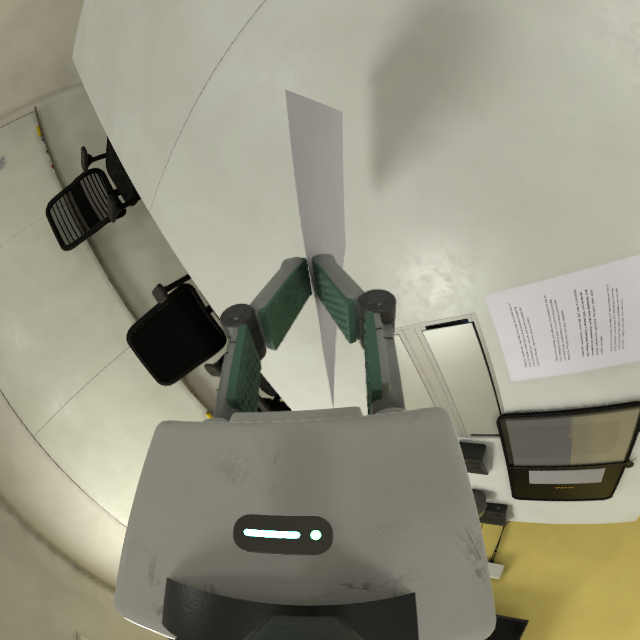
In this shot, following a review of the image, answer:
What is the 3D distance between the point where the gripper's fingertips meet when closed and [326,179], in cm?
10.1

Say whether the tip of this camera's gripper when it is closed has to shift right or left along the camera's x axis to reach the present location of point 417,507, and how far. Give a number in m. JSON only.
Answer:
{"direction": "right", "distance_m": 0.023}

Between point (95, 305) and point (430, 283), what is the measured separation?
6.907 feet

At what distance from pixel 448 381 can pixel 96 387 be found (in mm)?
2076

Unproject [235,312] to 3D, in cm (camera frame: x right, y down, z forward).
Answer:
(-3.7, -0.3, 12.0)

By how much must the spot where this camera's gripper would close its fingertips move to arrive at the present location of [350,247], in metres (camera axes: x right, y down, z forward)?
(0.065, -0.122, 0.389)

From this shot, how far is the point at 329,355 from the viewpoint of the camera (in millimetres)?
213

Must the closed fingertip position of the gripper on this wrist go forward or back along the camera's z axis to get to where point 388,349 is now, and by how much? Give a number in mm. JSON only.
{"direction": "back", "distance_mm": 54}

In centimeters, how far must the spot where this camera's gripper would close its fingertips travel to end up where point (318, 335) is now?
62.8

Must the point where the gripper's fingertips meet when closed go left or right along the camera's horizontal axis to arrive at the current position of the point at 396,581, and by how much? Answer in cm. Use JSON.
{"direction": "right", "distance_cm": 1.8}

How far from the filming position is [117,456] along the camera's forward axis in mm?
1486

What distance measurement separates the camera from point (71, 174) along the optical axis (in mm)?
1464

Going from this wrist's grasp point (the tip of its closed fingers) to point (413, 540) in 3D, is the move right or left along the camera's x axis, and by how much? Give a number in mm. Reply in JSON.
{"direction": "right", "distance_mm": 22}

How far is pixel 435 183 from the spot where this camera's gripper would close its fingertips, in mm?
342

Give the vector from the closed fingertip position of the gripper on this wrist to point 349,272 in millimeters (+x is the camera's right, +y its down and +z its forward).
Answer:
(67, -78, 429)

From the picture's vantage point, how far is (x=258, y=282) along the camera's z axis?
0.794 m

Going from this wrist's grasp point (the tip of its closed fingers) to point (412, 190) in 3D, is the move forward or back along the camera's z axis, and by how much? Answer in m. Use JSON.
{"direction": "forward", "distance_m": 0.249}

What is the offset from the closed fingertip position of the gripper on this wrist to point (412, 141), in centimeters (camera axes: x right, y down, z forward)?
(14.5, -24.8, 19.7)

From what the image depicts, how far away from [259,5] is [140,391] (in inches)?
84.78

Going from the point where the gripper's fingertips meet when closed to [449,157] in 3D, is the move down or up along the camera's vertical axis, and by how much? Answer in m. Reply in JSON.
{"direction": "up", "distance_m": 0.217}
